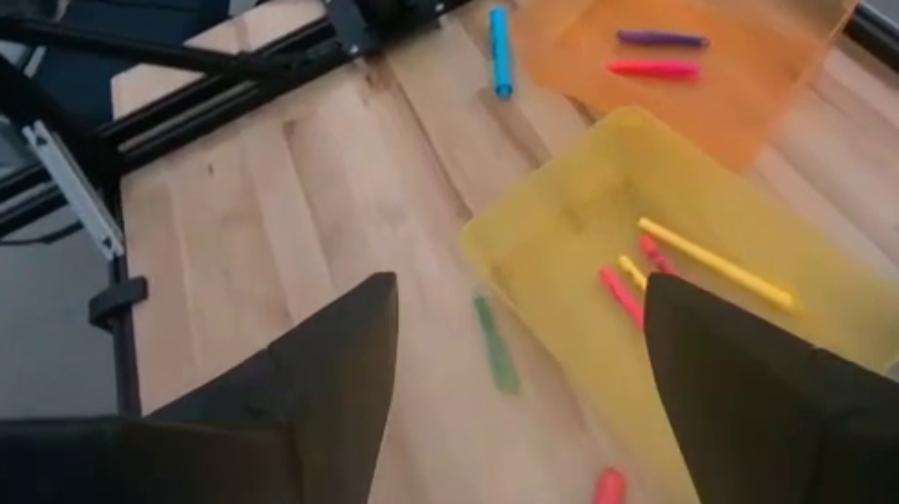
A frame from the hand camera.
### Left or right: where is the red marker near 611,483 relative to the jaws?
Right, no doubt.

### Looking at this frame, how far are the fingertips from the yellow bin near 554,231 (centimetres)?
About 40.7 cm straight-line.

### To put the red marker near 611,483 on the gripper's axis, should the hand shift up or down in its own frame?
For pointing at the red marker near 611,483, the required vertical shift in the gripper's frame is down.

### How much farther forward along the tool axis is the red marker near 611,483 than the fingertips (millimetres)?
The red marker near 611,483: 201 mm.

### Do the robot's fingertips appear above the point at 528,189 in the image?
No.

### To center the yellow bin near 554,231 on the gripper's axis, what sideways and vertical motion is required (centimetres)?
The gripper should go 6.1 cm right and 15.1 cm down.

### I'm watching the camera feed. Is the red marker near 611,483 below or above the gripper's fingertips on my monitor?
In the photo, the red marker near 611,483 is below the gripper's fingertips.

